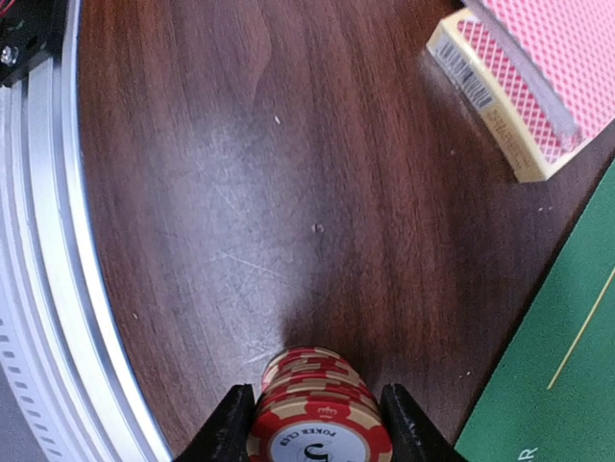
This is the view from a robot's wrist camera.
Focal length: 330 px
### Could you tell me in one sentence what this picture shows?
A gripper holds a stack of red and white poker chips over a dark wooden surface, with a patterned card box and a green mat nearby.

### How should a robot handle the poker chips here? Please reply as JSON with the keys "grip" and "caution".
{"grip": "hold the stack by its sides with gentle, even pressure", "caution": "keep the stack steady so the chips don't slide apart"}

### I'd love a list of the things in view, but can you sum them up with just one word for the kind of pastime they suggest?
Poker

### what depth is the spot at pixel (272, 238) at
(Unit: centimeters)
about 11.8 cm

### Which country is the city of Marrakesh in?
Marrakesh is in Morocco.

